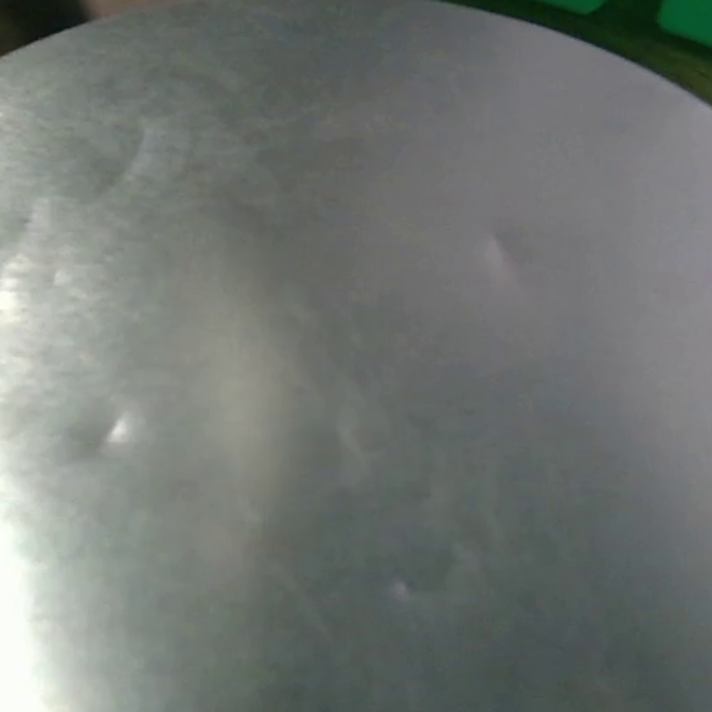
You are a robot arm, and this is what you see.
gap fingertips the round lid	0.057m.
